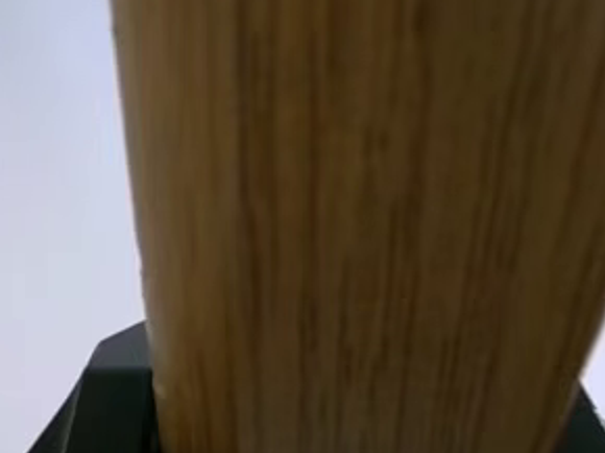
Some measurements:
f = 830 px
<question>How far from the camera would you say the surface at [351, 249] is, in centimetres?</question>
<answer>5.1</answer>
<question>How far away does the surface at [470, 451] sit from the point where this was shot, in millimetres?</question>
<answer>59</answer>
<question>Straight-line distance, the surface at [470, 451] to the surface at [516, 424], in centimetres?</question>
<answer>0.4</answer>
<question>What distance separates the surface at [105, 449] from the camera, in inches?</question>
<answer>2.5</answer>
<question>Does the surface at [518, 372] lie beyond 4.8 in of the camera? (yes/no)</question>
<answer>no</answer>
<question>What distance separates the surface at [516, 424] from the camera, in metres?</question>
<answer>0.058</answer>
